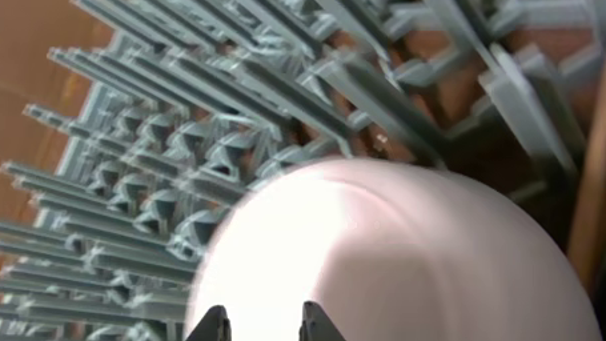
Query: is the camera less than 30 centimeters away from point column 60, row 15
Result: no
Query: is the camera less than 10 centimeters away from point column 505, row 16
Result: no
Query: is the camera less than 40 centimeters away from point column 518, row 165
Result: yes
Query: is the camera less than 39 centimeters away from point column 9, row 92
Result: no
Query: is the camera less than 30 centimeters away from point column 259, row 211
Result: yes
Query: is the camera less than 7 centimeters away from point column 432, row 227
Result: no
